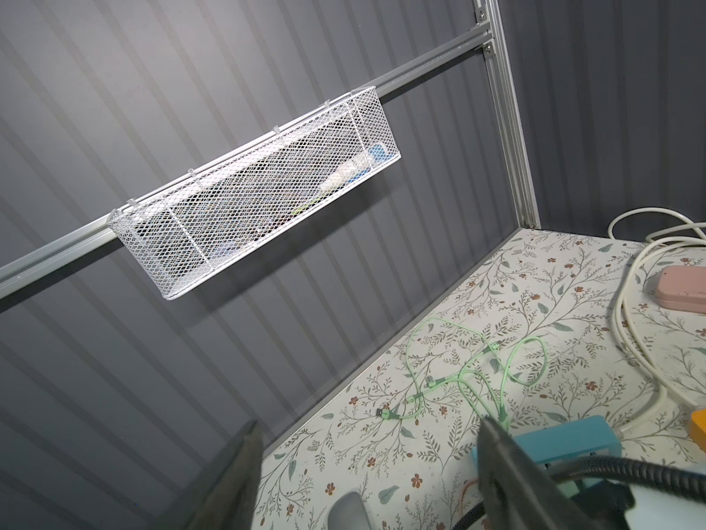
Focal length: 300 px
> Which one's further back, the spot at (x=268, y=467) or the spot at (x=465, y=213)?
the spot at (x=465, y=213)
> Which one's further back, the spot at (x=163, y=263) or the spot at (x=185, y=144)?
the spot at (x=185, y=144)
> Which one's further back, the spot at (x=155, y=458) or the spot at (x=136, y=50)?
the spot at (x=155, y=458)
